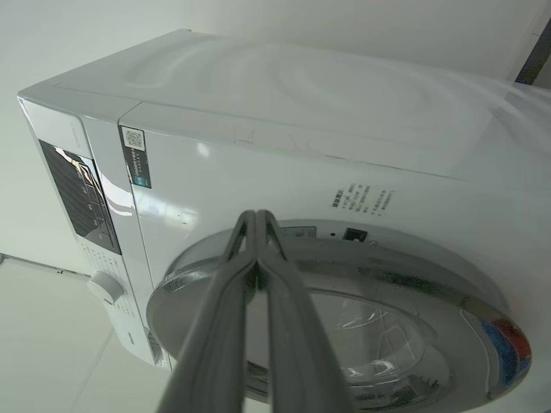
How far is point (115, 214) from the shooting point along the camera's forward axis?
0.318m

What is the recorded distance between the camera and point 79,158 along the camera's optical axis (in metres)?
0.275

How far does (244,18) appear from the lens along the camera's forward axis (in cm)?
69.7

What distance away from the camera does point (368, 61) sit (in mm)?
668

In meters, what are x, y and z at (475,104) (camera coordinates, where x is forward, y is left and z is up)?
(0.474, -0.323, 0.166)

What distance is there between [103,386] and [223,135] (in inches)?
50.65

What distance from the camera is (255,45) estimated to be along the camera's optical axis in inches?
25.01

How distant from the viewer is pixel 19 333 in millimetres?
1121

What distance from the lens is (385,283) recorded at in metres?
0.246

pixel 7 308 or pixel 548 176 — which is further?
pixel 7 308

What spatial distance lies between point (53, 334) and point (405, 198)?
1.533 m

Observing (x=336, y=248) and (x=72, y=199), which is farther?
(x=72, y=199)

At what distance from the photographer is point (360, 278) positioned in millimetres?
250

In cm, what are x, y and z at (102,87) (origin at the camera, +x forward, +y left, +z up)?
(30.9, 20.0, 13.8)

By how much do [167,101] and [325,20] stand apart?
0.568 meters

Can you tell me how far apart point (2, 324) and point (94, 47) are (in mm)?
1265

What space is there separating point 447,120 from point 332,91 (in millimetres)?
155

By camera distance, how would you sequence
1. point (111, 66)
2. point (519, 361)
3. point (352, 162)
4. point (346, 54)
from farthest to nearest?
point (346, 54) > point (111, 66) > point (519, 361) > point (352, 162)

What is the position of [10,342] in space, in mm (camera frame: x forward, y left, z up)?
(1083, 1124, -583)

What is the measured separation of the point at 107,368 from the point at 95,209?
3.725 feet

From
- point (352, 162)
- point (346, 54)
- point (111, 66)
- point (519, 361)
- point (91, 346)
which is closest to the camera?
point (352, 162)

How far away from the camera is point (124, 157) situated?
263 millimetres

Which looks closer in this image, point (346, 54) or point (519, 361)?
point (519, 361)
